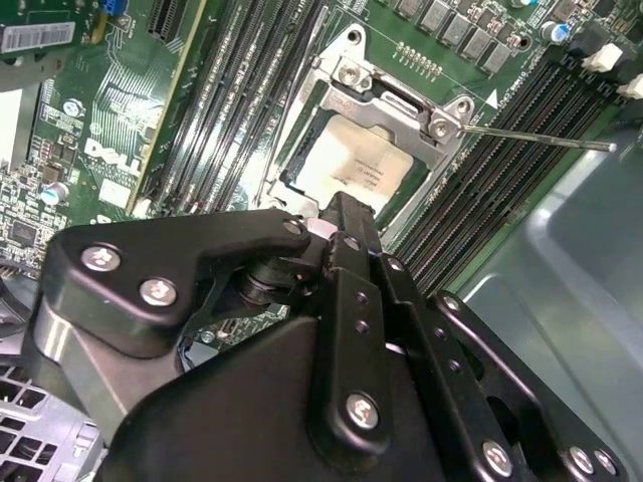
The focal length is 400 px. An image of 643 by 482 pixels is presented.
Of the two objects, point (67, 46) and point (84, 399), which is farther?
point (67, 46)

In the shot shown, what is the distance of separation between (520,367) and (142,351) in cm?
9.1

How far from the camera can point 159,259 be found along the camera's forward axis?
76mm

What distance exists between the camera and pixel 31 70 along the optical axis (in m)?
0.128

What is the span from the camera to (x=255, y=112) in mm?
174

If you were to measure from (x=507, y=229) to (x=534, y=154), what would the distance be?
0.041 m

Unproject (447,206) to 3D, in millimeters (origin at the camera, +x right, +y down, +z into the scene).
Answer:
(64, -16, 198)

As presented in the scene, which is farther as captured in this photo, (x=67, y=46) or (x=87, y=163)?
(x=87, y=163)

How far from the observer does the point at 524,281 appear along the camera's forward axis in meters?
0.188

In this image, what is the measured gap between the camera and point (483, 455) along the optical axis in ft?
0.214

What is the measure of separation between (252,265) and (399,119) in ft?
0.313

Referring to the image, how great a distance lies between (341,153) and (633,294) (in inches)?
4.91

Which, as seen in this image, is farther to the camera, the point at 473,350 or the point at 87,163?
the point at 87,163

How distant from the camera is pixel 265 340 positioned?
0.076 m

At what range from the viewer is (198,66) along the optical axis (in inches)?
6.12

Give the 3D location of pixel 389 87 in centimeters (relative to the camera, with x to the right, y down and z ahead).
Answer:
(3.0, -6.5, 16.9)

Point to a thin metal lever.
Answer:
(543, 138)

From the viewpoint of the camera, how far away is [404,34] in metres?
0.161
